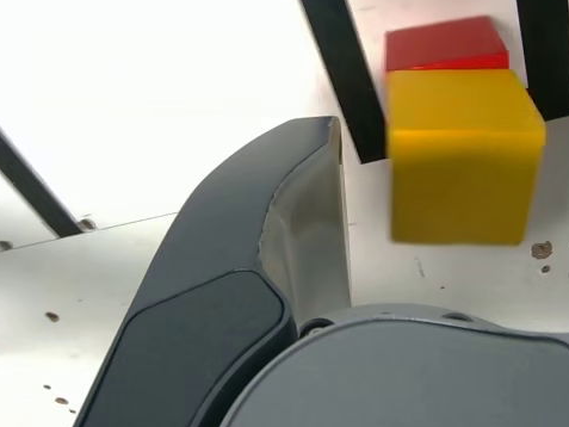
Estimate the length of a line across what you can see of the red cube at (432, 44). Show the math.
Real span ≈ 4.2 cm
Edge pixels: (386, 46), (504, 41)
Span in pixels = √((504 - 386)² + (46 - 41)²) = 118 px
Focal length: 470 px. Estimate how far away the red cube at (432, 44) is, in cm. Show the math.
Distance = focal length × real span / span in pixels = 470 × 4.2 / 118 = 16.7 cm
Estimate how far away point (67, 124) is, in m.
0.228
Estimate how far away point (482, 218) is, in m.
0.130
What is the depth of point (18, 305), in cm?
31.7
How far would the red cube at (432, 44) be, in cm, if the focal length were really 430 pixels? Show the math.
Distance = focal length × real span / span in pixels = 430 × 4.2 / 118 = 15.3 cm
